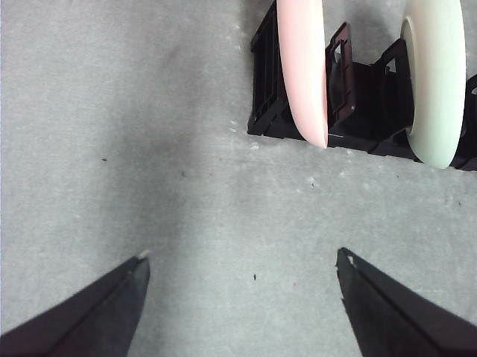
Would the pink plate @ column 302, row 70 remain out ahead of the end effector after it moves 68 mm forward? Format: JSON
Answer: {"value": true}
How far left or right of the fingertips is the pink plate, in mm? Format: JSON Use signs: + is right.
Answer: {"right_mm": 43}
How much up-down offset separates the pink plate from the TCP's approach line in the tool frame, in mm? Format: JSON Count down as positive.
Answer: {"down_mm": -58}
